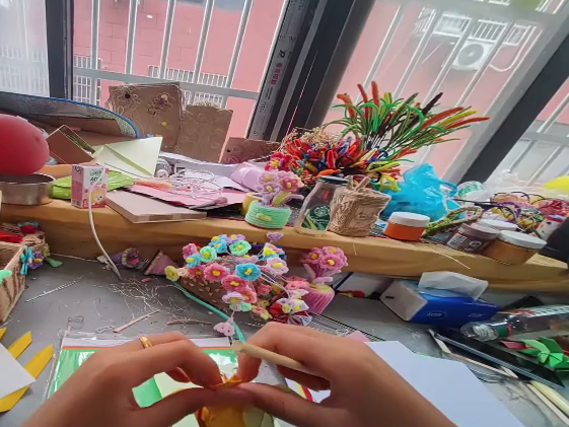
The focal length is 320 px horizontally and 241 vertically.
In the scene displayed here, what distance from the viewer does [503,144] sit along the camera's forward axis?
52.87 inches

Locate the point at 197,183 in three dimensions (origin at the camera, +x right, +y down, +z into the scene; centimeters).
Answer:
(-20.3, -9.6, 75.4)

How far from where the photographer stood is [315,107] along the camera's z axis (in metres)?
1.126

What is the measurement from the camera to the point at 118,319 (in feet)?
1.189

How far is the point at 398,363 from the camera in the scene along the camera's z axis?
0.469 metres

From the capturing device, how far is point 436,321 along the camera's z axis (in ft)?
2.063

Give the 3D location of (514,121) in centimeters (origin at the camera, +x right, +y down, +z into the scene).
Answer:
(64.7, -34.6, 131.3)

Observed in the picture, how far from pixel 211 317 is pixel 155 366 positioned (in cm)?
33.1

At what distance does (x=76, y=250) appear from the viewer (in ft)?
1.650

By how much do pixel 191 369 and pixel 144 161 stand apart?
30.56 inches

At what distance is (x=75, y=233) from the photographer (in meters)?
0.503

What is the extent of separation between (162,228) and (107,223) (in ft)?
0.304

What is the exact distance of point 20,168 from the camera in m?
0.428

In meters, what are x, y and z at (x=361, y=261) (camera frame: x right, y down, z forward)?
(0.135, 0.120, 0.657)

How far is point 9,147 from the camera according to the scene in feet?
1.328

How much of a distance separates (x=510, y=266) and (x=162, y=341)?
27.17 inches

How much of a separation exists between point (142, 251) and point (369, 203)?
40.4 centimetres
